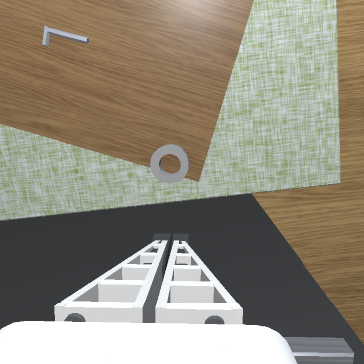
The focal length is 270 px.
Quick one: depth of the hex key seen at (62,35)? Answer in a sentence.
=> From the viewpoint of this photo, the hex key seen at (62,35) is 38 centimeters away.
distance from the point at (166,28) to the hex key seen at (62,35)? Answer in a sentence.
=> Between the point at (166,28) and the hex key seen at (62,35), the distance is 14 centimeters.
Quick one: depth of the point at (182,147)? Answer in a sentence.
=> The distance from the camera to the point at (182,147) is 41 centimeters.
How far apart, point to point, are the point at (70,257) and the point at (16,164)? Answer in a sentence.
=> Taking depth into account, the point at (70,257) and the point at (16,164) are 54 centimeters apart.
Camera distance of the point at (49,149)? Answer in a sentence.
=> The estimated depth of the point at (49,149) from the camera is 42 centimeters.
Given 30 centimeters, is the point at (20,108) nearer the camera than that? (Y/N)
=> N
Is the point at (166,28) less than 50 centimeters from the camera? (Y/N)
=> Y
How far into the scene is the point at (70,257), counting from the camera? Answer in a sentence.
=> Measured from the camera, the point at (70,257) is 89 centimeters away.
